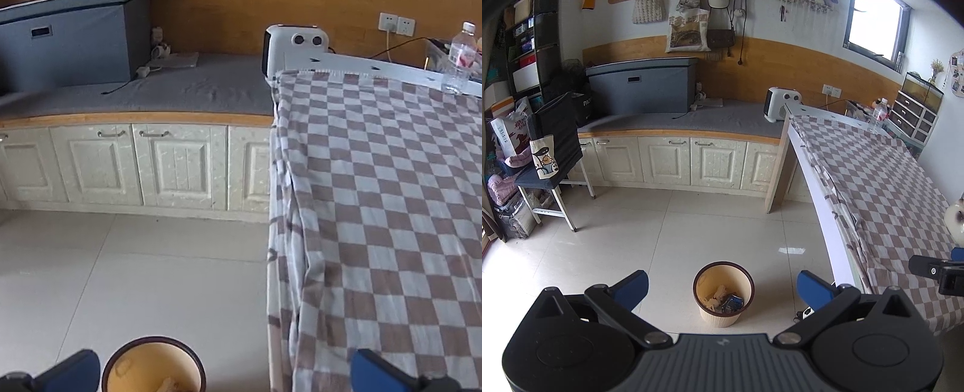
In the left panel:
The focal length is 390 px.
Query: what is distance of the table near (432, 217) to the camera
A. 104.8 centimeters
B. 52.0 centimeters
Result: B
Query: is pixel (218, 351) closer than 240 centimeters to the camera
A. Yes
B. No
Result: A
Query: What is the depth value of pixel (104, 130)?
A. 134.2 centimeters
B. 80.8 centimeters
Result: A
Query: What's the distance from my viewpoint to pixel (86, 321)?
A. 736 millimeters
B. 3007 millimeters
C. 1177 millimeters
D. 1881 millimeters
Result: C
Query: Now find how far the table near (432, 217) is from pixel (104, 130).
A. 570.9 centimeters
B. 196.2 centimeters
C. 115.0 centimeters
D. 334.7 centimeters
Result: C
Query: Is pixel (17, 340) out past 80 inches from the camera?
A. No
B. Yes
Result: A
